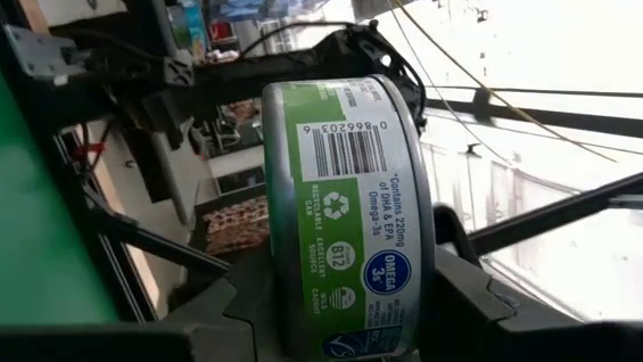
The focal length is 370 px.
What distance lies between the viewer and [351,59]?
0.43 m

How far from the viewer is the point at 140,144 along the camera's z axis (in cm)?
71.9

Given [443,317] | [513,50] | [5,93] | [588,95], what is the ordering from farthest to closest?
[513,50] > [588,95] > [5,93] > [443,317]

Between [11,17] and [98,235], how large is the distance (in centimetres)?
25.4

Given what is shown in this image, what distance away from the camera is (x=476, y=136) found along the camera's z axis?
124.02 inches

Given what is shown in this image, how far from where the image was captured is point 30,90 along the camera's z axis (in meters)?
0.38

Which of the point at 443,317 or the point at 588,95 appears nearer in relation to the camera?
the point at 443,317

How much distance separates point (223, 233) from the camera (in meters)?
4.32

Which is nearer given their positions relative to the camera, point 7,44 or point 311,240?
point 311,240

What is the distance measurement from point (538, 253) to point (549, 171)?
70.4 cm

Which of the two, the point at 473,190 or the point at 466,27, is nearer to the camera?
the point at 466,27

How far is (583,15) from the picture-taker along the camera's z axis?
2188 mm

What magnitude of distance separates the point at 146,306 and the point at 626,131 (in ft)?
5.17

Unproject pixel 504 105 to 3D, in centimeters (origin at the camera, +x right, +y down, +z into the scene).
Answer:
(92.1, -38.1, 186.5)

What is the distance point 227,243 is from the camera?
4.13 metres

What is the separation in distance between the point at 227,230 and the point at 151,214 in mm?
3733

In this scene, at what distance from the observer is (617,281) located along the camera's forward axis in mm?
2329

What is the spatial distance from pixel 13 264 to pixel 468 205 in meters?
3.49

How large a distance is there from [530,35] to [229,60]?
8.947ft

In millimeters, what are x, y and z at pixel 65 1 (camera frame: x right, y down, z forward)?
(-1815, -1270, 2551)

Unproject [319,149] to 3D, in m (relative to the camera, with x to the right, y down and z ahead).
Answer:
(-0.001, -0.007, 0.081)

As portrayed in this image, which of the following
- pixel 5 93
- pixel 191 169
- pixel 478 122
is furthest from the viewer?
pixel 478 122

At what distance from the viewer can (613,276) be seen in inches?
92.21
